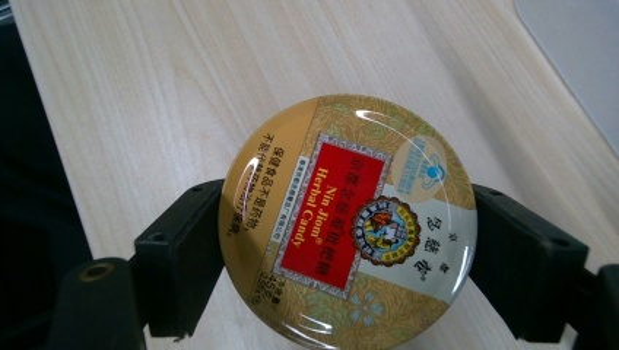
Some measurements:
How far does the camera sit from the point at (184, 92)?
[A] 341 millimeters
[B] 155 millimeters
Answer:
[B] 155 millimeters
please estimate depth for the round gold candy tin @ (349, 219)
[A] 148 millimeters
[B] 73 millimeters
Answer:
[B] 73 millimeters
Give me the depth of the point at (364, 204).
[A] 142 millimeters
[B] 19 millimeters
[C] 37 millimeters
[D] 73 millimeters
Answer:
[D] 73 millimeters
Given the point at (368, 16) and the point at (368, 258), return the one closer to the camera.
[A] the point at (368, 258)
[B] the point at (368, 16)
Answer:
[A] the point at (368, 258)
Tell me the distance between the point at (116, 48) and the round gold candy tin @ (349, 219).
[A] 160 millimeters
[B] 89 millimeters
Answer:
[A] 160 millimeters
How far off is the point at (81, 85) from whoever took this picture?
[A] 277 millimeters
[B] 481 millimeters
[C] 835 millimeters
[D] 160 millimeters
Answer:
[D] 160 millimeters
